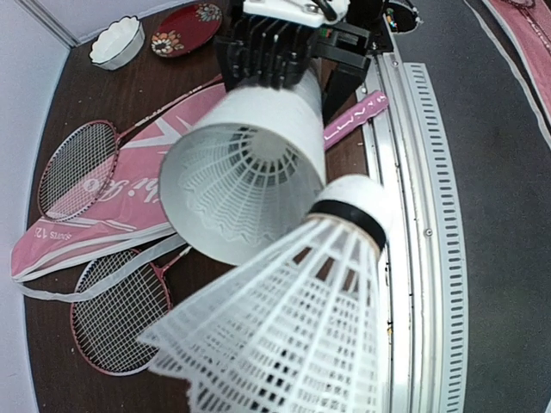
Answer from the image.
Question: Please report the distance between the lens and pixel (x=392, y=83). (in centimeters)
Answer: About 39.9 centimeters.

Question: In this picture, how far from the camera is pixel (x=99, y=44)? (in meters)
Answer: Pixel (x=99, y=44) sits about 0.486 meters away.

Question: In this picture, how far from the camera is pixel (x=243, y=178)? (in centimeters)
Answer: It's roughly 12.9 centimeters from the lens.

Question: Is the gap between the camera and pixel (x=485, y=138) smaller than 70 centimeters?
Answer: yes

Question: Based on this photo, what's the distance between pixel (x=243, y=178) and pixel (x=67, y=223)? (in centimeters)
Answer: Estimated: 49.4 centimeters.

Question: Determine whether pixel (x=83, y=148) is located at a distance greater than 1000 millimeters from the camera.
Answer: no

